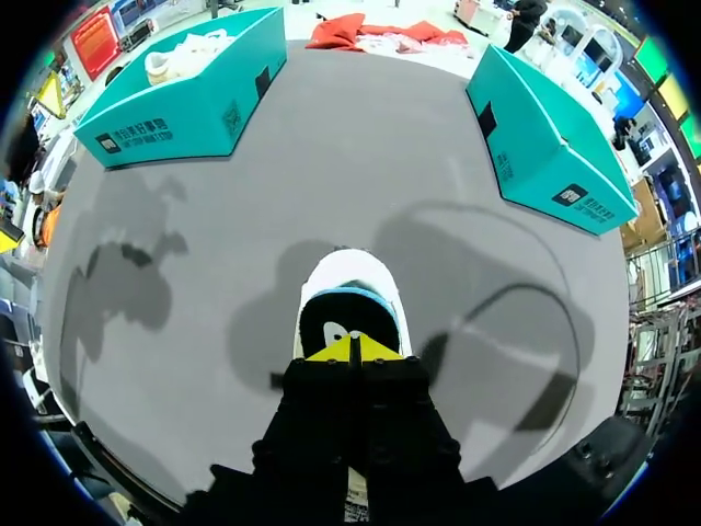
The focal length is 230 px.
From the camera, how far is pixel <479, 79> in cm? Just the number.
31.3
Tell me the distance from the viewpoint to pixel <438, 83>. Measure in cm. Just the number.
37.1
What's the camera depth reading for pixel <432, 101> in cm? Just the number.
34.5
How much farther from the camera is pixel <216, 155> than pixel <380, 374> in cm? Just the number.
19.2
At what distance from the camera does pixel <295, 272> appear in cm? Just the number.
23.8
Measure how far pixel <479, 79> and pixel <432, 101> are from each other. Measure in cm. Just the number.
12.7
please estimate depth for pixel <260, 113>
Measure in cm. Just the number.
30.0
